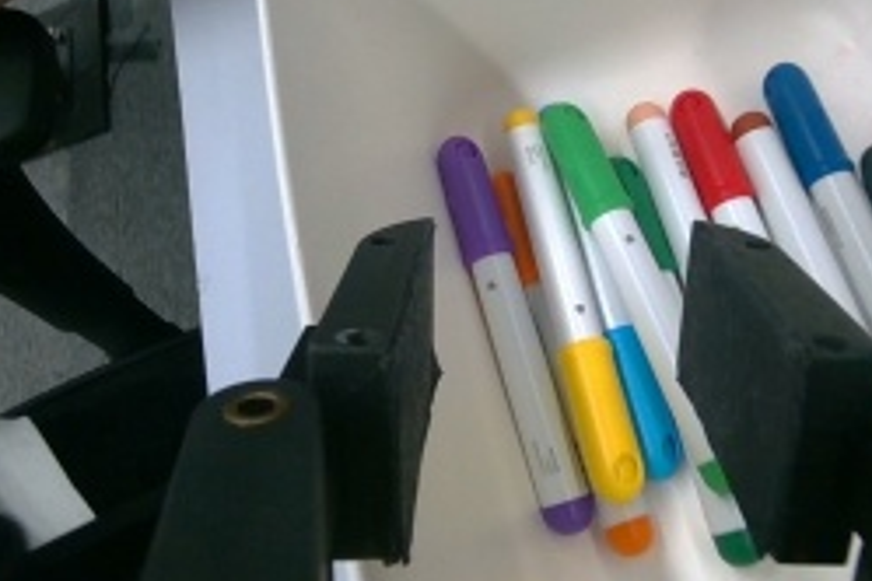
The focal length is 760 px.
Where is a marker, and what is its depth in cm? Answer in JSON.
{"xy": [565, 505], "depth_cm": 22.4}
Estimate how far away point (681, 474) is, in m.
0.234
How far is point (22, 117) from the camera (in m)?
0.340
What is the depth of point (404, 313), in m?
0.083
